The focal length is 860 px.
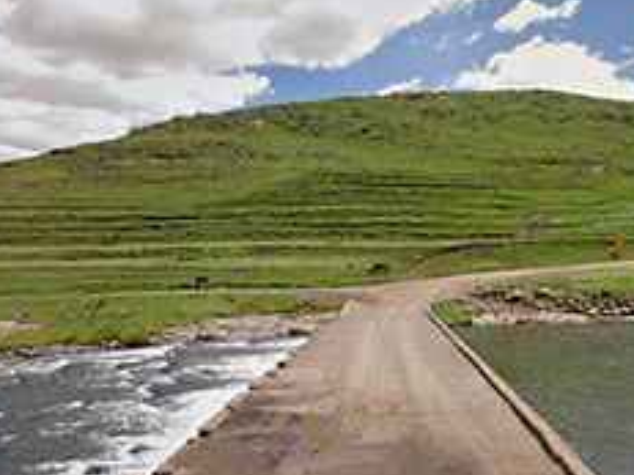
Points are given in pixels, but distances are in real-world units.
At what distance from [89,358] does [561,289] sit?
3127 cm

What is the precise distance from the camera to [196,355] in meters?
38.3

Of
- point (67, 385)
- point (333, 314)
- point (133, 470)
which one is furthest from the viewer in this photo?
point (333, 314)

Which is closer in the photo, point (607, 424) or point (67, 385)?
point (607, 424)

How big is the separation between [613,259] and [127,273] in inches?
1644

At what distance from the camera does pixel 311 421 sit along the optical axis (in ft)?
63.5

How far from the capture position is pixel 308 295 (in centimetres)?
5803

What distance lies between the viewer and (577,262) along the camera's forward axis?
7352 cm

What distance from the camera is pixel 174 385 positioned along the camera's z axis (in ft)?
100

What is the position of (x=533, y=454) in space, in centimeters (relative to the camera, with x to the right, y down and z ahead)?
(407, 402, 1543)

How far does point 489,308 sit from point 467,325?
5.70 metres

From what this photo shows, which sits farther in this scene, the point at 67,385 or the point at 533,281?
the point at 533,281

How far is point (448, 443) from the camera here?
1672 cm

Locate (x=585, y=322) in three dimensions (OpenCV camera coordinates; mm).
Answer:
(15392, 4830, 47055)

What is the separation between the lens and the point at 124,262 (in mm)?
80508

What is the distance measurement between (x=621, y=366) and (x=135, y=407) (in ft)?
56.0

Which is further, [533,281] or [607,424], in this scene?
[533,281]

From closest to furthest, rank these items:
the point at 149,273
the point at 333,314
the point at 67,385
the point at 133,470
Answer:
1. the point at 133,470
2. the point at 67,385
3. the point at 333,314
4. the point at 149,273

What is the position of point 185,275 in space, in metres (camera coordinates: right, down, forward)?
(-10.21, 3.23, 71.78)

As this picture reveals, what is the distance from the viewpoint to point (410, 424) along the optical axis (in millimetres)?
18637

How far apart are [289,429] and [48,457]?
20.1 ft

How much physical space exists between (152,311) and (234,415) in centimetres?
3239

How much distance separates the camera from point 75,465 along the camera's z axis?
779 inches
